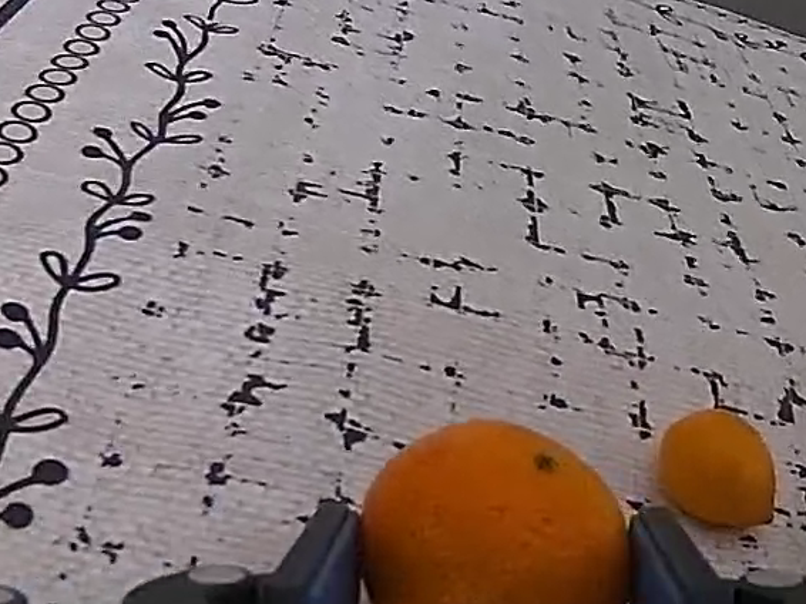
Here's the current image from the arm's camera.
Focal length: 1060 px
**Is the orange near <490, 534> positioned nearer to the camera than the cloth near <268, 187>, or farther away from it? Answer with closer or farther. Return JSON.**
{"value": "closer"}

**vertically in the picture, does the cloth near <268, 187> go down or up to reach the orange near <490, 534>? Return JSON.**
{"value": "down"}

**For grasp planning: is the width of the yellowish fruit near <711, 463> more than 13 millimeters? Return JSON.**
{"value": true}

